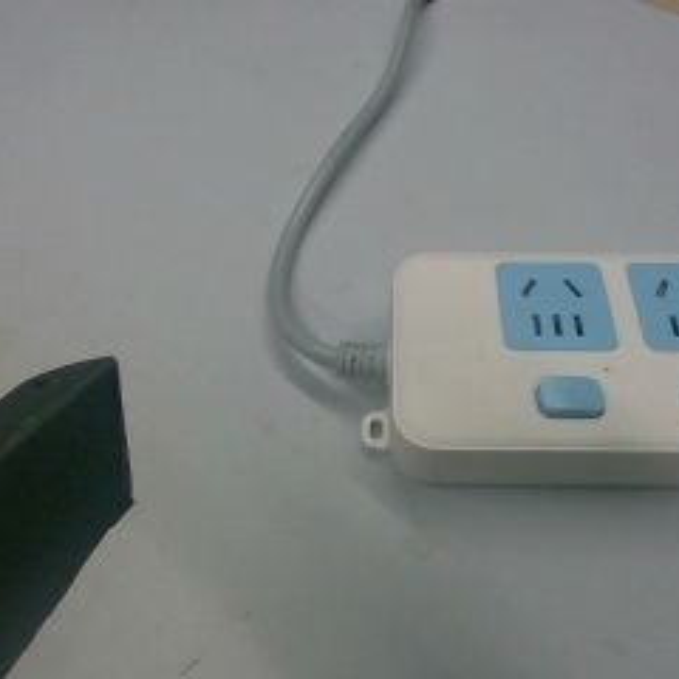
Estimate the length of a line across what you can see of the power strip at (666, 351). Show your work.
Real span ≈ 7.4 cm
Endpoints: (666, 256), (666, 485)
Span in pixels = 485 - 256 = 229 px
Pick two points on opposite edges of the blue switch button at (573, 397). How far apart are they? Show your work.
Real span ≈ 1.8 cm
Endpoints: (538, 397), (604, 397)
Span in pixels = 604 - 538 = 66 px
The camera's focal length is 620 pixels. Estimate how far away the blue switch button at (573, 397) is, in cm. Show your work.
Depth = focal length * real span / span in pixels = 620 * 1.8 / 66 = 16.9 cm
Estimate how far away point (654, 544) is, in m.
0.179
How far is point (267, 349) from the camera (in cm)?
22.1
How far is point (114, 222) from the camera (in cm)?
25.9
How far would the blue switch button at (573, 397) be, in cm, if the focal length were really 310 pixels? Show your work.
Depth = focal length * real span / span in pixels = 310 * 1.8 / 66 = 8.5 cm
